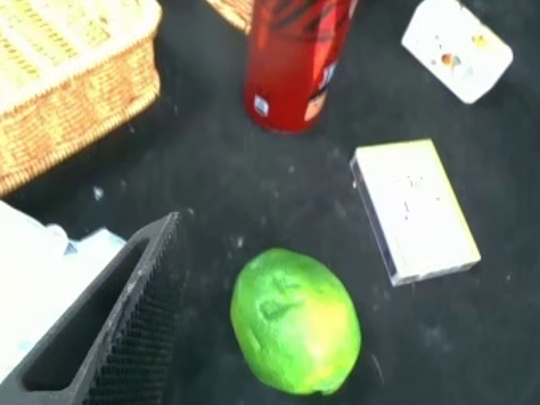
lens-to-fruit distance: 25.3 centimetres
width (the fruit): 6.5 centimetres
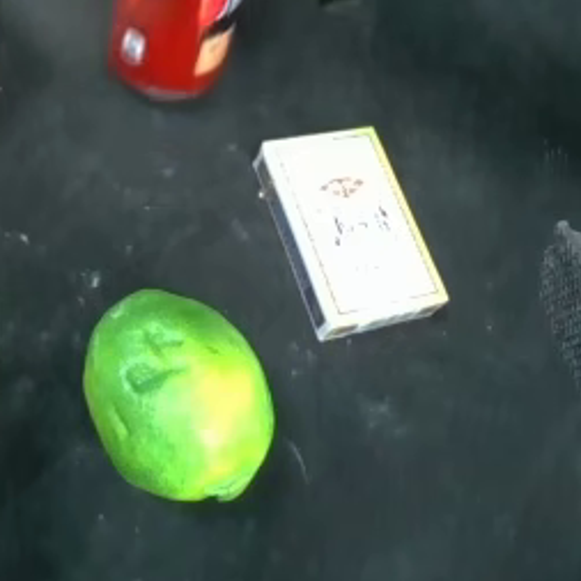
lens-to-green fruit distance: 24.9 centimetres
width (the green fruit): 6.6 centimetres
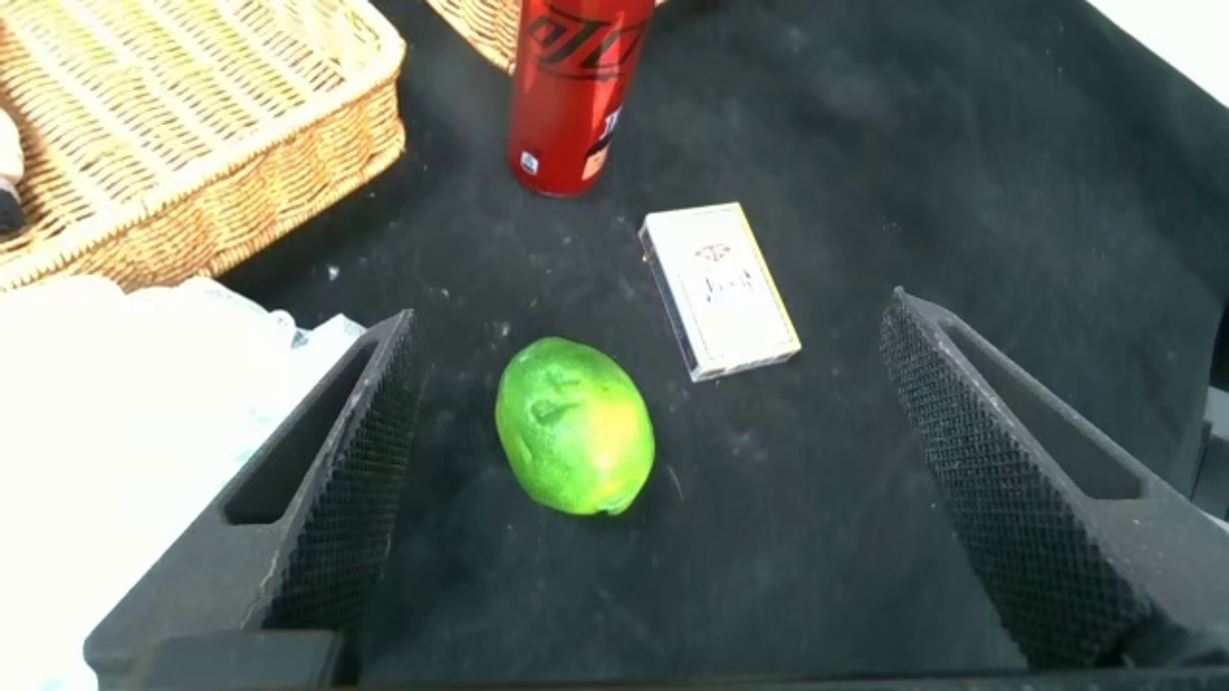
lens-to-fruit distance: 24.8 centimetres
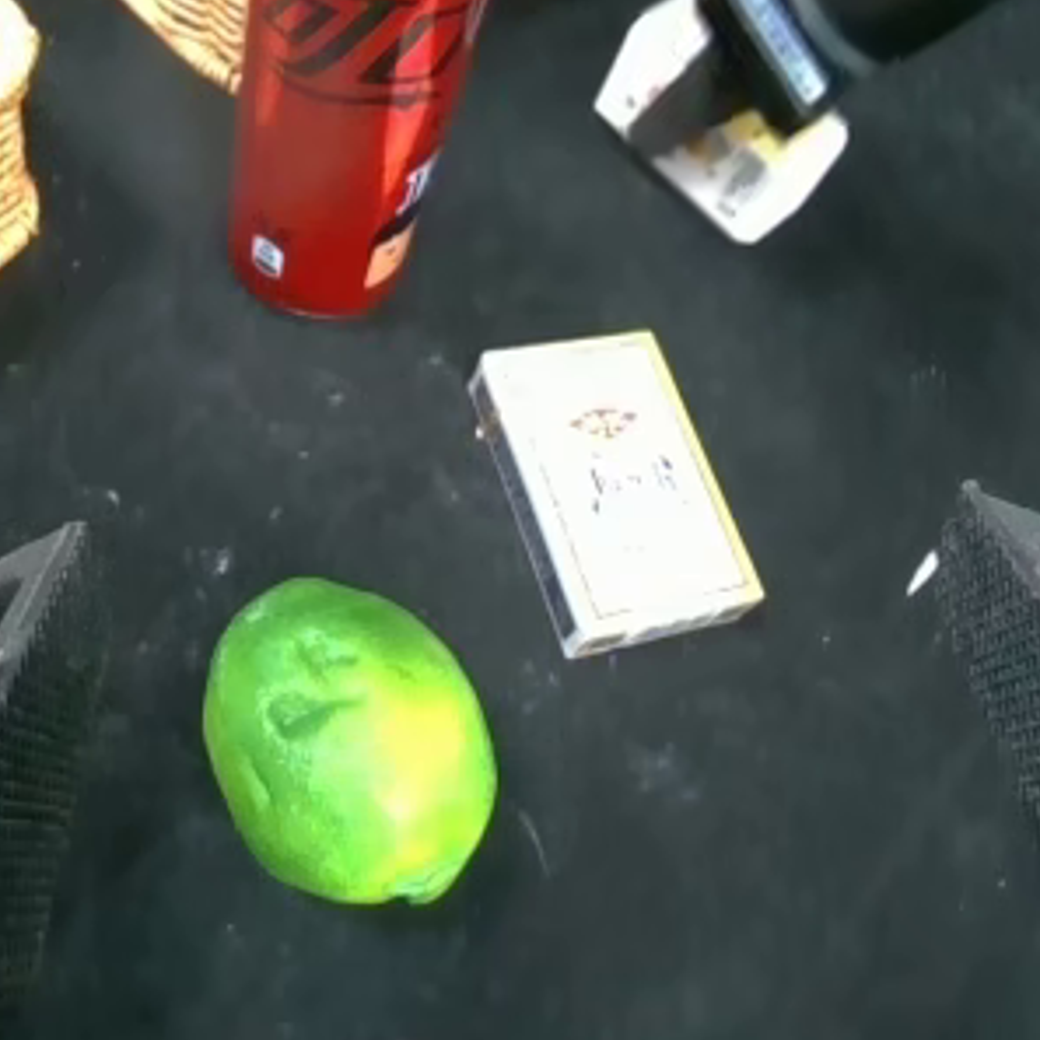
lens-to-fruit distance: 24.6 centimetres
